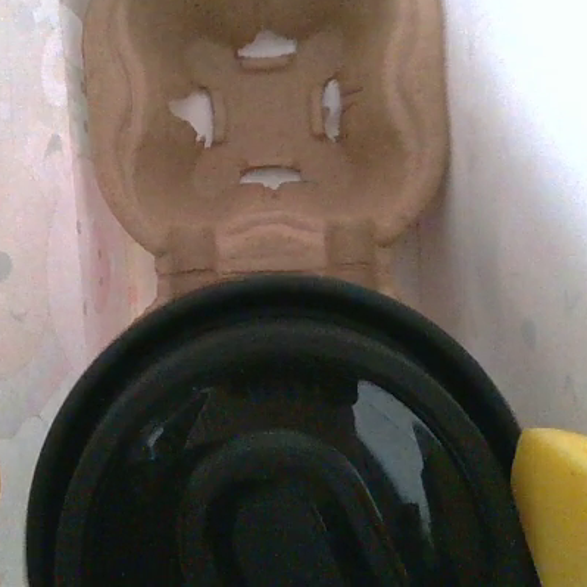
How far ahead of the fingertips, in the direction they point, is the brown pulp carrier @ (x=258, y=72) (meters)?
Roughly 0.148 m.
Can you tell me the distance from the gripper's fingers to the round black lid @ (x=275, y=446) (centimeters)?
Roughly 0.5 cm.
